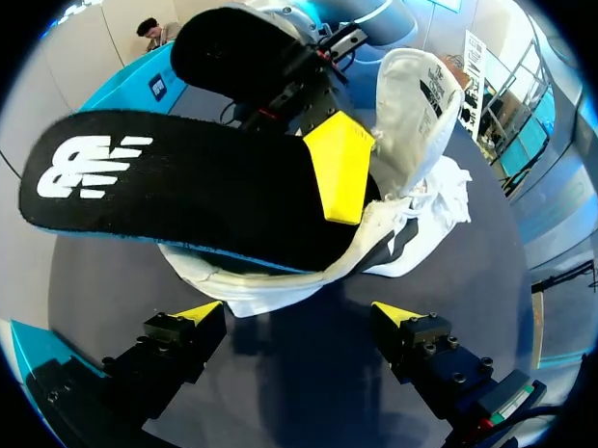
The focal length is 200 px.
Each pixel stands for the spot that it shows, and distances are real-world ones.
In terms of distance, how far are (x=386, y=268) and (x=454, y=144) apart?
0.964 ft

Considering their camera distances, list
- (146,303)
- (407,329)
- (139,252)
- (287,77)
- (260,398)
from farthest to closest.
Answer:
(139,252) > (146,303) > (260,398) > (287,77) > (407,329)

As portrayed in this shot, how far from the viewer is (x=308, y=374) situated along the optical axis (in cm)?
14.7

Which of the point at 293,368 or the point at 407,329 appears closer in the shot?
the point at 407,329

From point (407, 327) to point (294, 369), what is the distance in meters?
0.14

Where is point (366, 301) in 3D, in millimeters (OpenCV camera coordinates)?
(63, 72, 175)

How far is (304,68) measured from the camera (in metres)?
0.09

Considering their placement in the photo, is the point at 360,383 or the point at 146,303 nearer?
the point at 360,383

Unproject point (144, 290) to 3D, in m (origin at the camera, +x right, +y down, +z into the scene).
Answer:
(-0.182, 0.077, 0.180)

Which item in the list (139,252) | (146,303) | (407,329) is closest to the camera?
(407,329)

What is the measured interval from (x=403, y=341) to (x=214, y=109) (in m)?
0.41

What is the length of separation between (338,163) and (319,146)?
0.01 meters

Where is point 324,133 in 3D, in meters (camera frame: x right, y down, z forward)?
(0.010, -0.035, 0.074)

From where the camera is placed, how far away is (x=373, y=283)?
0.596 ft

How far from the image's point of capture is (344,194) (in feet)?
0.24

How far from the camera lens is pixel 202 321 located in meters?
0.08

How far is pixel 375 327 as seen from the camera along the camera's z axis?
0.09m

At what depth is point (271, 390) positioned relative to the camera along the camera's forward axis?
0.459 feet

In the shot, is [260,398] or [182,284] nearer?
[260,398]

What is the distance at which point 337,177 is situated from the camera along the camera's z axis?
7.1 cm

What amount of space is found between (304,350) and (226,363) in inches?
3.01

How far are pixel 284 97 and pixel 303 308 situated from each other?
16.8 centimetres

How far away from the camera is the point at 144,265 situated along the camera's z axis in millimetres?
193
